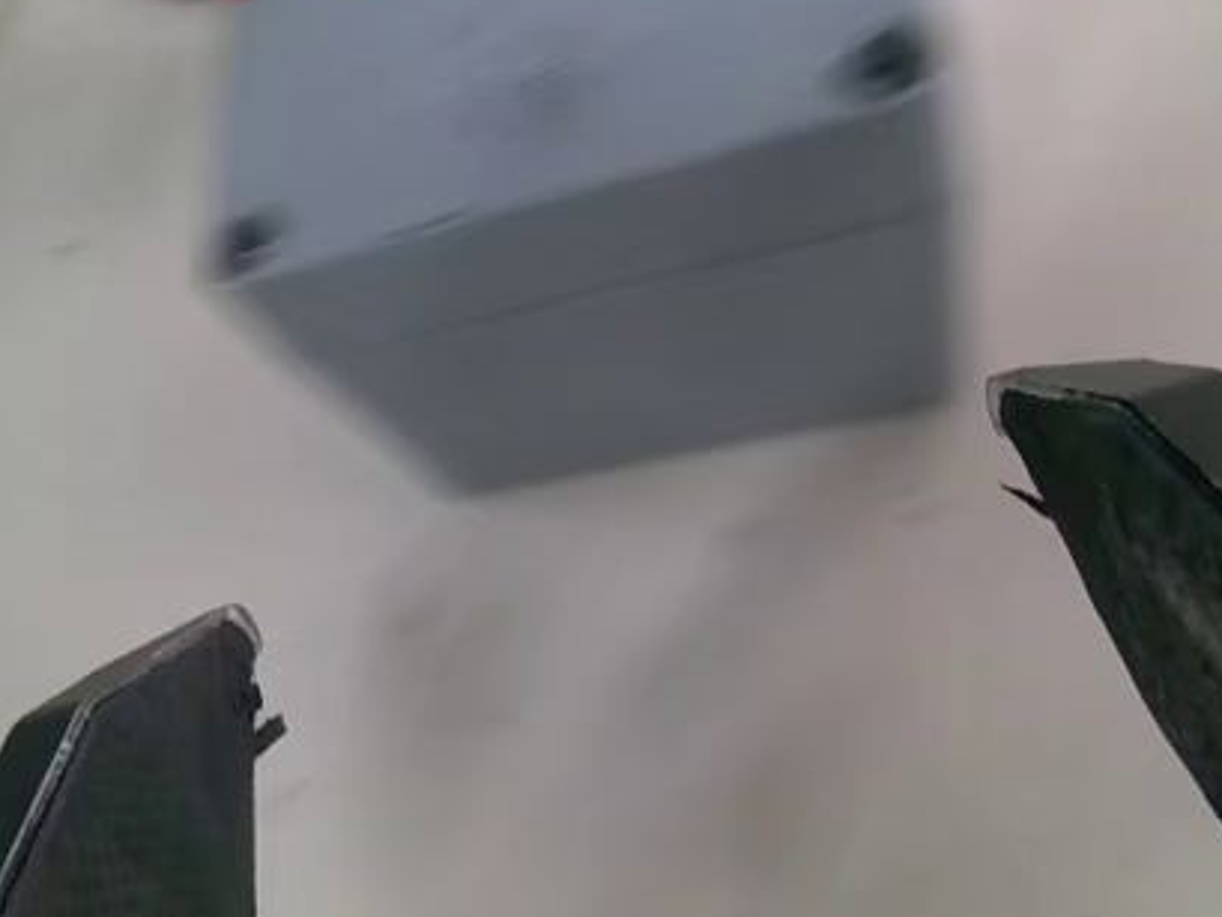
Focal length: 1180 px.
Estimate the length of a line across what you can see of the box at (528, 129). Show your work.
Physical size ≈ 7.1 cm
Endpoints: (216, 129), (942, 129)
Apparent size = 942 − 216 = 726 px
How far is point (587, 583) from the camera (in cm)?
14.7
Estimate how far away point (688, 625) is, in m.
0.132
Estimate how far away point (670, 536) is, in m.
0.143
